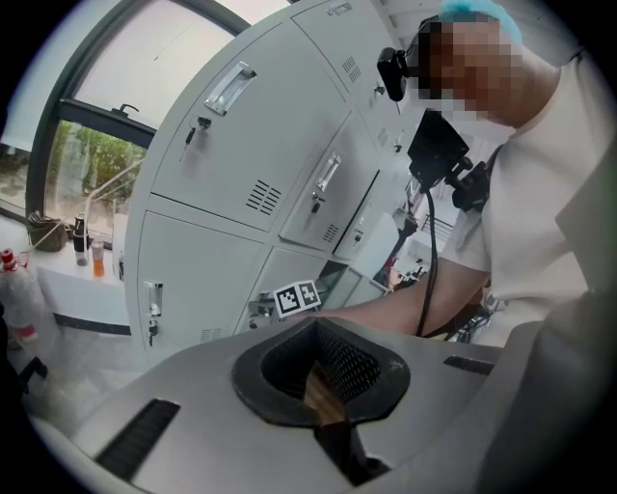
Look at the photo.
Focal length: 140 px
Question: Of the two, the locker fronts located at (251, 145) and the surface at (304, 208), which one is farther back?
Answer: Probably the surface at (304, 208).

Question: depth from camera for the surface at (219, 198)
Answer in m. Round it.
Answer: I'd estimate 0.25 m.

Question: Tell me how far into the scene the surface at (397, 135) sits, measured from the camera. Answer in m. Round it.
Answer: 0.53 m from the camera.

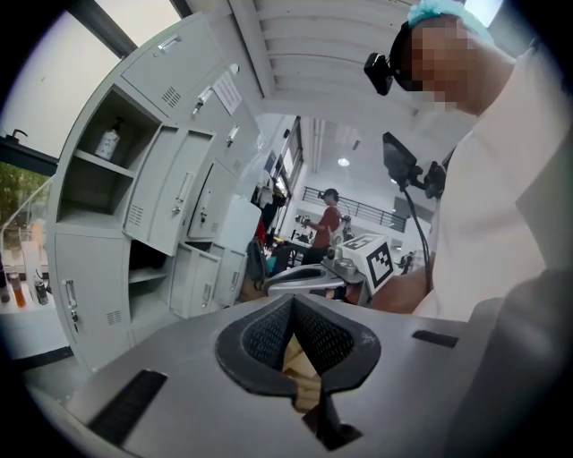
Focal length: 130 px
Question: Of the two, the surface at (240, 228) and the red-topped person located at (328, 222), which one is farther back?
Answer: Probably the red-topped person located at (328, 222).

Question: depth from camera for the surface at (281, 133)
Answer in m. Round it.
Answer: I'd estimate 2.27 m.

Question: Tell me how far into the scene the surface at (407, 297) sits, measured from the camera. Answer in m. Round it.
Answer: 0.20 m from the camera.

